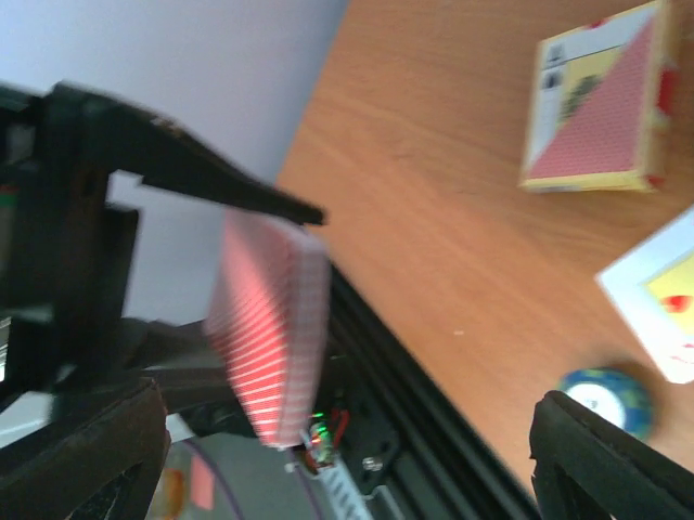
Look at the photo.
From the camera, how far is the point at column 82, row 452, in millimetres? 66
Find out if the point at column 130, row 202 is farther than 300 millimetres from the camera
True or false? True
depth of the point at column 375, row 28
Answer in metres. 0.430
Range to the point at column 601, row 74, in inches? 8.8
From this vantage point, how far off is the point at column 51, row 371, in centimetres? 13.7
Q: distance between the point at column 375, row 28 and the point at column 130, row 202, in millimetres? 358
